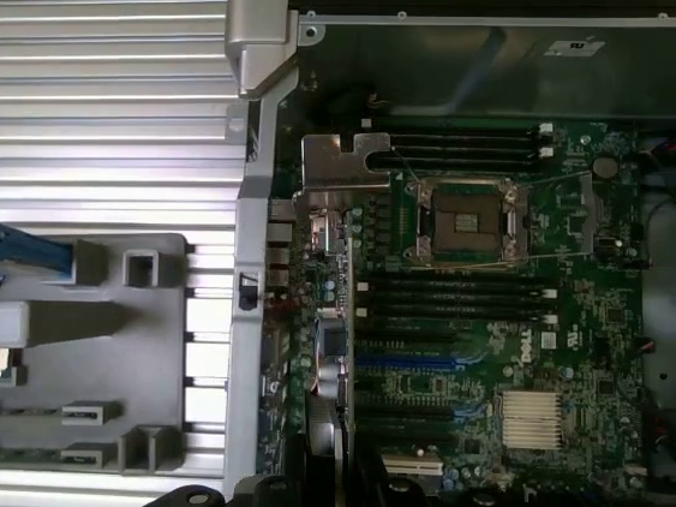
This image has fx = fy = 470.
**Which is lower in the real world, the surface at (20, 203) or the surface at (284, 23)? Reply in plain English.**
The one that's lower is the surface at (20, 203).

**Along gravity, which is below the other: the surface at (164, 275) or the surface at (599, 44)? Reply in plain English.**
The one that's lower is the surface at (164, 275).

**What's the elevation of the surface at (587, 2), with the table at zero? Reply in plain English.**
Relative to the table, the height of the surface at (587, 2) is 5.7 inches.

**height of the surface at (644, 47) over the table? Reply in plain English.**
Measured up from the table, the surface at (644, 47) is at 4.7 inches.

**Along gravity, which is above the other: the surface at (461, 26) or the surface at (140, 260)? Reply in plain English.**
The one that's higher is the surface at (461, 26).

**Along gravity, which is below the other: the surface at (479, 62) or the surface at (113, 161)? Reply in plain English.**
The one that's lower is the surface at (113, 161).

